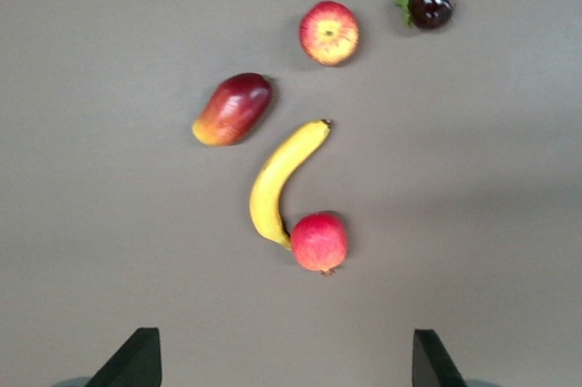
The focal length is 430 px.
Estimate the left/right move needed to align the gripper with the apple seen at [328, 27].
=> 2.7 centimetres to the right to line up with the apple seen at [328, 27].
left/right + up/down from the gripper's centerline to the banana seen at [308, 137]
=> 0.3 centimetres to the right and 9.5 centimetres up, roughly.
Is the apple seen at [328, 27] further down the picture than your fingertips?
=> No.
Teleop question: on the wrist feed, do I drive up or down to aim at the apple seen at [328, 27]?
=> Move the hand up.
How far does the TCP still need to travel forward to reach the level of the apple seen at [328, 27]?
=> The apple seen at [328, 27]: 37.0 centimetres.
